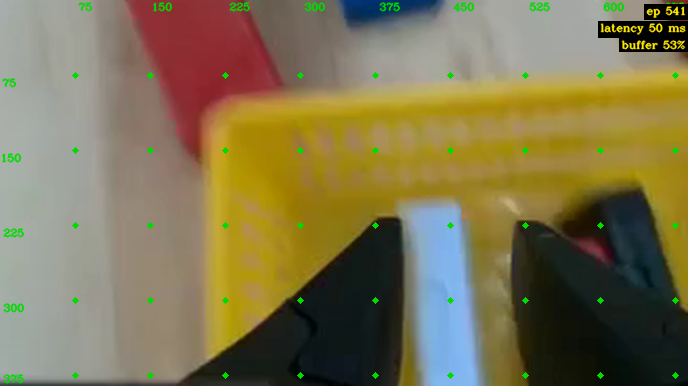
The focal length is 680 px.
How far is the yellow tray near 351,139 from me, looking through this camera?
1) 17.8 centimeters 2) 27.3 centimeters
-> 1
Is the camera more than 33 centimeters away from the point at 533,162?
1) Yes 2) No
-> 2
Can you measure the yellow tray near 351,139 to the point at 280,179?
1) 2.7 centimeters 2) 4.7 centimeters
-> 1
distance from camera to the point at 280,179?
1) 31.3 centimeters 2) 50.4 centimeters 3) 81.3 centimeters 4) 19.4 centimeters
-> 4
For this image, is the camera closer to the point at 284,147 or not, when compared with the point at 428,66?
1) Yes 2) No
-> 1
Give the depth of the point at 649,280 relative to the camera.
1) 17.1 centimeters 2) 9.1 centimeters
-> 1
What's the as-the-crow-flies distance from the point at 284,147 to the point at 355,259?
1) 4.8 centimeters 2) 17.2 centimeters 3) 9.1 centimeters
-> 3
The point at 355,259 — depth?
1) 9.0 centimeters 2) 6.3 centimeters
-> 1
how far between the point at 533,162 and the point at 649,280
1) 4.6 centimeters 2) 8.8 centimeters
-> 1
